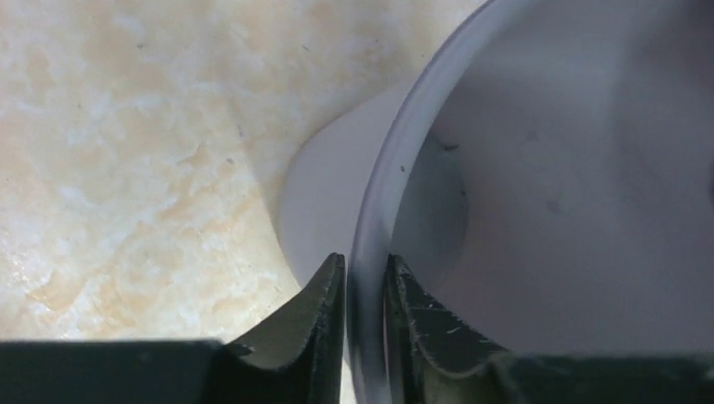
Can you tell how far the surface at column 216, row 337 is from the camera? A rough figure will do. 16 inches
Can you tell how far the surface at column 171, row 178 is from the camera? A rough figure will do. 14 inches
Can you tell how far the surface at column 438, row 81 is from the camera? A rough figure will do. 5 inches
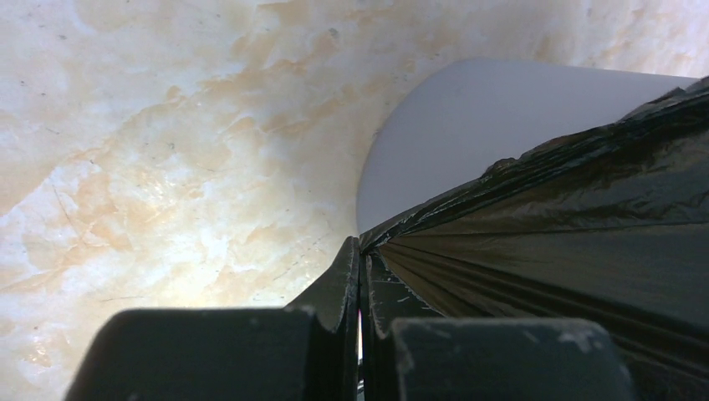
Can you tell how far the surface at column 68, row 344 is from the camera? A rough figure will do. 8 inches
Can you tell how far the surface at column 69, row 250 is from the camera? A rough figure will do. 7 inches
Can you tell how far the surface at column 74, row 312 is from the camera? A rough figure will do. 7 inches
